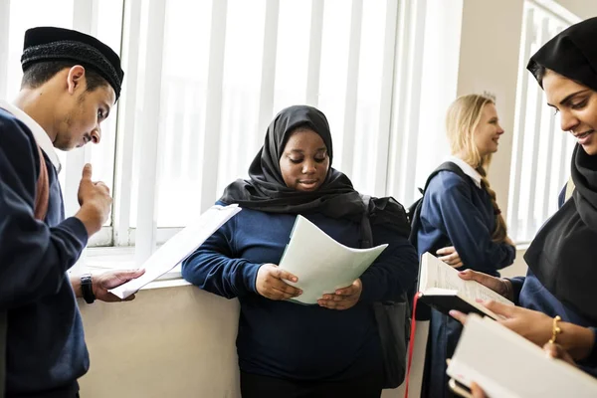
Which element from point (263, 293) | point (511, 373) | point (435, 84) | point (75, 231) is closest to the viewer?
point (511, 373)

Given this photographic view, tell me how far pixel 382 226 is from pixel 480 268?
679 mm

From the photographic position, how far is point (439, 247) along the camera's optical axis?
241 centimetres

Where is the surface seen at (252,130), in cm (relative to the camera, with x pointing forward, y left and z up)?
(221, 19, 27)

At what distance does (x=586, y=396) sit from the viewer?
85cm

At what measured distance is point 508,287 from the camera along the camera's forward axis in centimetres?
167

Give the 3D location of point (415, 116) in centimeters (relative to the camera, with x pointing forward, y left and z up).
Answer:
(291, -62, 44)

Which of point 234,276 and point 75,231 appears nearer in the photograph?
point 75,231

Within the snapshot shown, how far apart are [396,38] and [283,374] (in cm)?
195

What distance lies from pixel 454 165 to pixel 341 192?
0.73 meters

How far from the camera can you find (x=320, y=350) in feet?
5.60

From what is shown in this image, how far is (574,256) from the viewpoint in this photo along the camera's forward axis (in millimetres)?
1349

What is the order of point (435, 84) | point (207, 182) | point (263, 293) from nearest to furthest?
point (263, 293) → point (207, 182) → point (435, 84)

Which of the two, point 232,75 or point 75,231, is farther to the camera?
point 232,75

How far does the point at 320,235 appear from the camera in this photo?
1.38m

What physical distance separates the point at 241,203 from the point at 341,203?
34 centimetres

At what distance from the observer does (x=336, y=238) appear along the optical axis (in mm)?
1812

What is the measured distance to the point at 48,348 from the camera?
3.51 ft

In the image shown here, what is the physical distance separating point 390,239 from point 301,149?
1.48 ft

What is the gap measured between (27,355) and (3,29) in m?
0.88

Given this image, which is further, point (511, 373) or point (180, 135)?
point (180, 135)

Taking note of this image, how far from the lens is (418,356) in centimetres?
277

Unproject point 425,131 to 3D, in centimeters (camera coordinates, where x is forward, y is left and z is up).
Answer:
(306, -71, 37)
